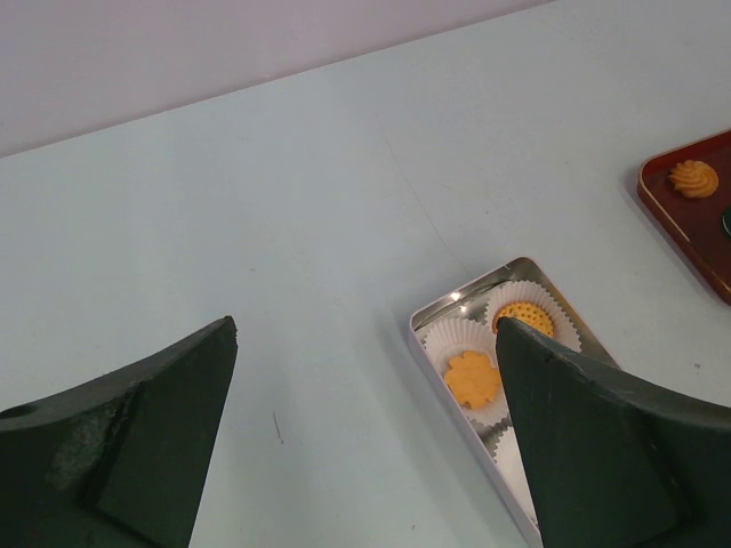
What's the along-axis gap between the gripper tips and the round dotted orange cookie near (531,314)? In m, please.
around 0.125 m

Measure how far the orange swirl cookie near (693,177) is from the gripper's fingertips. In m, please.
around 0.417 m

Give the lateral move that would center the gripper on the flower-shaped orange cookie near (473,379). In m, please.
right: 0.082 m

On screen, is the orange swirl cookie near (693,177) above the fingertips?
yes

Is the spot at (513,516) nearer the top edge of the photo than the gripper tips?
no

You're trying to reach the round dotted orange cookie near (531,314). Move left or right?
right

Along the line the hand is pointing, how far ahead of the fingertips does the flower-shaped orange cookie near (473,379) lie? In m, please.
around 0.076 m

